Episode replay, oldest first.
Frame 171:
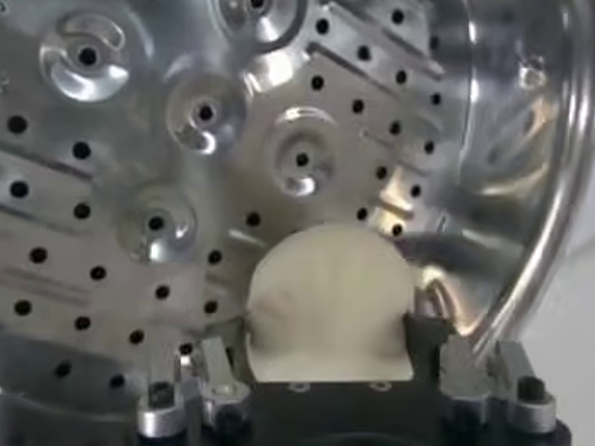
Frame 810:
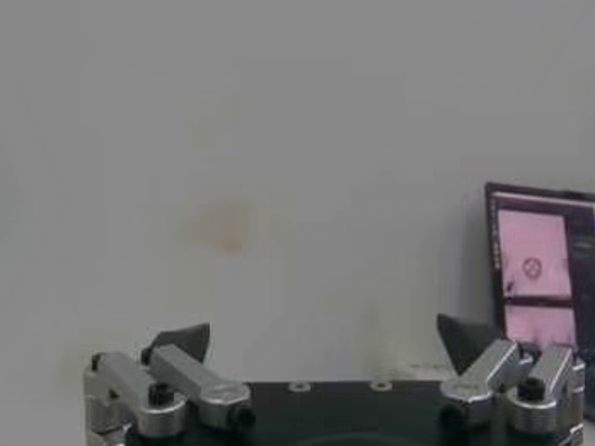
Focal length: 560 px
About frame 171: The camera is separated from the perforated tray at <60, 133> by 21.5 cm.
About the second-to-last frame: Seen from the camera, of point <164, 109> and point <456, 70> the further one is point <456, 70>.
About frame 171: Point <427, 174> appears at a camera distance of 29.1 cm.
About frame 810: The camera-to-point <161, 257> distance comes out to 71.1 cm.
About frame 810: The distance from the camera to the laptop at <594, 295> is 79.6 cm.
